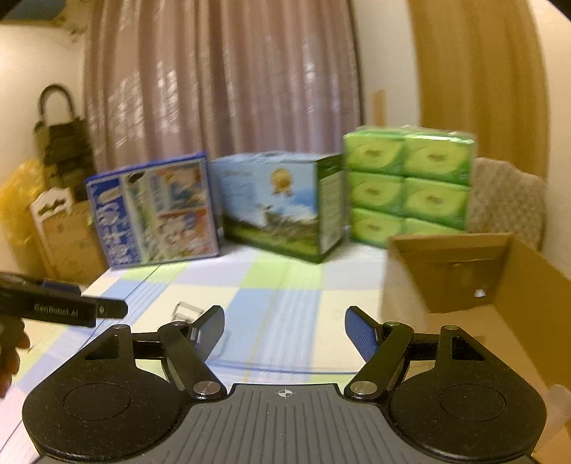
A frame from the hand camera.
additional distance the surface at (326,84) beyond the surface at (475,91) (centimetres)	75.0
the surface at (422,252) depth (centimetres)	31.2
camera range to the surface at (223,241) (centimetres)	65.4
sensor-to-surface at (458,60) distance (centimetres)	44.5
